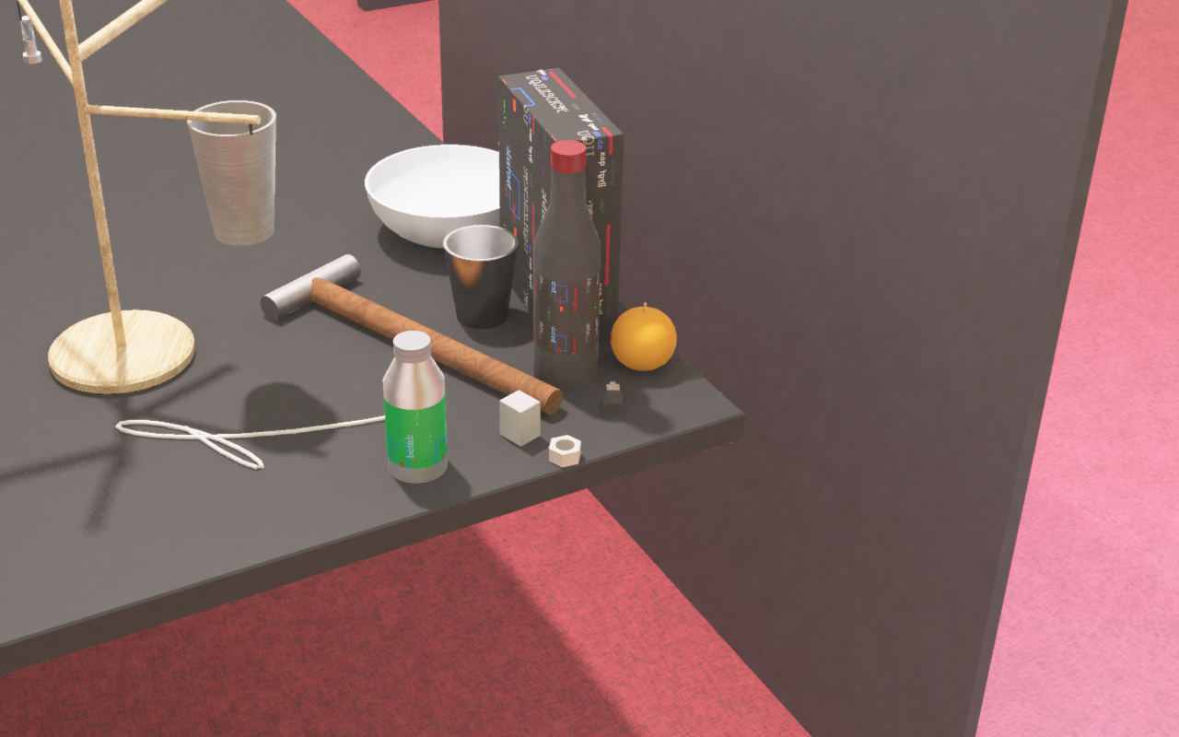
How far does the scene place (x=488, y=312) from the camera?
1.558 m

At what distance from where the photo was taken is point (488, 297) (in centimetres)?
154.6

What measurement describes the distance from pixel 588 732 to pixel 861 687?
1.293 ft

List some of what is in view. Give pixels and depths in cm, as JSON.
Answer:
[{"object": "block", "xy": [519, 417], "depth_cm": 138.9}, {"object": "hammer", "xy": [391, 323], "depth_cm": 153.2}]

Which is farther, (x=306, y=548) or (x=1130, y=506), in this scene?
(x=1130, y=506)

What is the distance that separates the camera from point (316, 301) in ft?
5.218

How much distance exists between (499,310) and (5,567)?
0.525m

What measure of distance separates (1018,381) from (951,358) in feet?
0.337

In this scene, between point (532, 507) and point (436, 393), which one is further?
point (532, 507)

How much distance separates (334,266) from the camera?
5.300 ft

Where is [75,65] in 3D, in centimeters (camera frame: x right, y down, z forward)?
(-43.2, -25.4, 135.2)

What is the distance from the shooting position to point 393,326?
153.0 centimetres

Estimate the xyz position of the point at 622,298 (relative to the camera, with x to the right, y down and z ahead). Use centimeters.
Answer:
(4.9, -10.4, 240.6)

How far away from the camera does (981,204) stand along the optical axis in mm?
1637

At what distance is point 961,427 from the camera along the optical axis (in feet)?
5.769

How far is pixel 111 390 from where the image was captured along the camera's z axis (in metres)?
1.456

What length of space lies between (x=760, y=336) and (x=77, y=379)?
3.044 ft

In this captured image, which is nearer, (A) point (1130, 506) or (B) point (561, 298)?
(B) point (561, 298)
